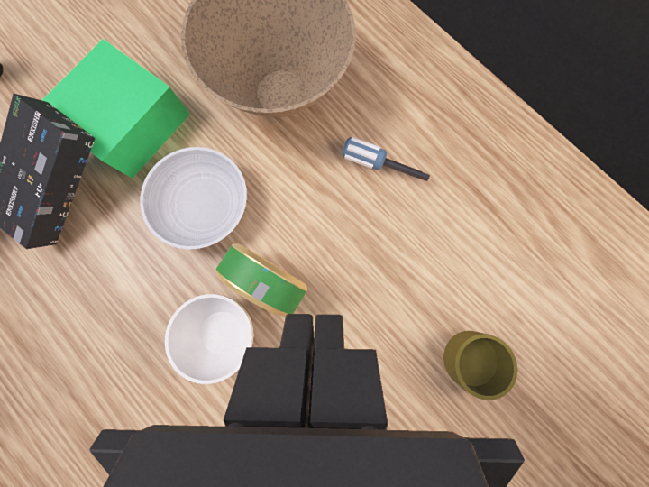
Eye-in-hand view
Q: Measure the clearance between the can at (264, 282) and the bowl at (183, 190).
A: 2 cm
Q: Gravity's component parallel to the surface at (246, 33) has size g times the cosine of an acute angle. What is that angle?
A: 31°
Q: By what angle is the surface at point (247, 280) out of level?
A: 4°
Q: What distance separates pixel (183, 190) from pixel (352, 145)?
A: 20 cm
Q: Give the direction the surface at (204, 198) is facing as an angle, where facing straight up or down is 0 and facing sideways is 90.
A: 0°
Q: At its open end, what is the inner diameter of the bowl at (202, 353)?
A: 8 cm
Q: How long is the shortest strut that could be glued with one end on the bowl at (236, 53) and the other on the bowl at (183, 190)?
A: 5 cm
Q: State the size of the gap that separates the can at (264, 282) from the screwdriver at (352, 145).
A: 15 cm
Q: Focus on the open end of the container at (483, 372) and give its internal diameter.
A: 5 cm
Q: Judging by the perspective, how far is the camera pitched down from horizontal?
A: 81°
